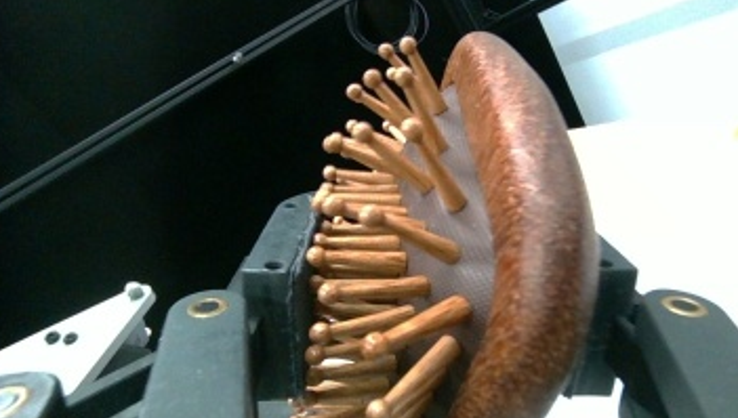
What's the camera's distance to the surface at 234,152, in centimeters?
127.0 cm
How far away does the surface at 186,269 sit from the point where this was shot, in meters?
1.257 m
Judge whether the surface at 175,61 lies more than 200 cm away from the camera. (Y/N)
N
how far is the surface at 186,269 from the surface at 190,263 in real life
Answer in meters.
0.020 m
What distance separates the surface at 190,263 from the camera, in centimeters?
125.9 cm
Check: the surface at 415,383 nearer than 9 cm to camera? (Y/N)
Y
